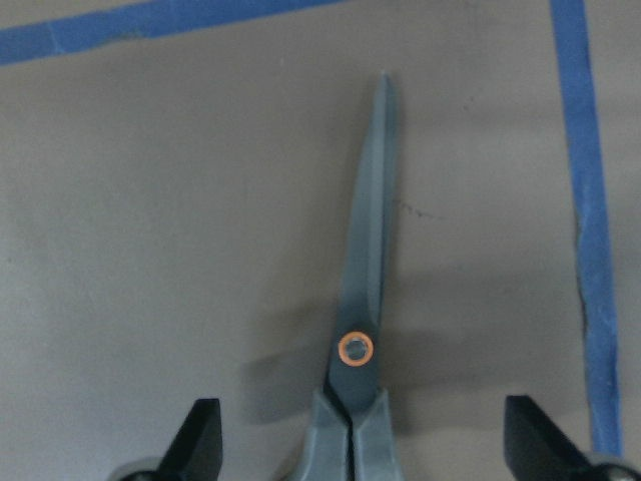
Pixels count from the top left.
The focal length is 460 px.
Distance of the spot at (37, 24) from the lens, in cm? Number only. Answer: 13.6
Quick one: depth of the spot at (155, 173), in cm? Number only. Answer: 14.3
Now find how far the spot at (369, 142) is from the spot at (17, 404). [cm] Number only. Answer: 14.5
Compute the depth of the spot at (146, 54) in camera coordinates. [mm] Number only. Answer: 138
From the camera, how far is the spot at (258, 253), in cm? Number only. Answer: 14.7
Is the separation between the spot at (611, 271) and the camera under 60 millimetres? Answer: No.
